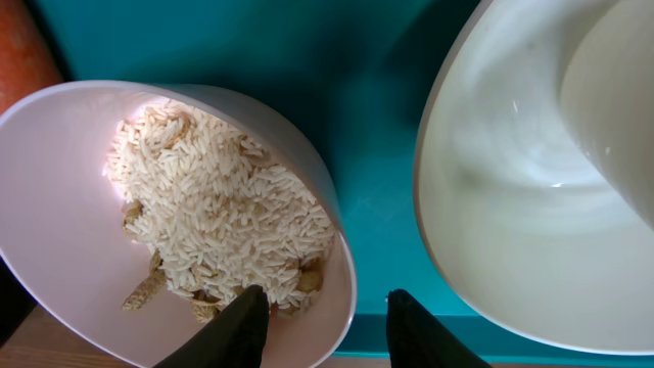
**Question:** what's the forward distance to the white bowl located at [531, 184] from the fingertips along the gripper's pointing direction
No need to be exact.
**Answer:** 0.04 m

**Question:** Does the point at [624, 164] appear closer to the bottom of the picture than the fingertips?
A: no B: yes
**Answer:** A

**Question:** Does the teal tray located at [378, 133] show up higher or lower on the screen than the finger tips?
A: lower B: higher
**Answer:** B

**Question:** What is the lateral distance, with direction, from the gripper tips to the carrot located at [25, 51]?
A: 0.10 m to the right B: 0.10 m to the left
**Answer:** B

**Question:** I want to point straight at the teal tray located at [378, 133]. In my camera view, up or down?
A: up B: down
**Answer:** A

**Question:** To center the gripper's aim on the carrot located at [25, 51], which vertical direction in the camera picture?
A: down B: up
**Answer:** B

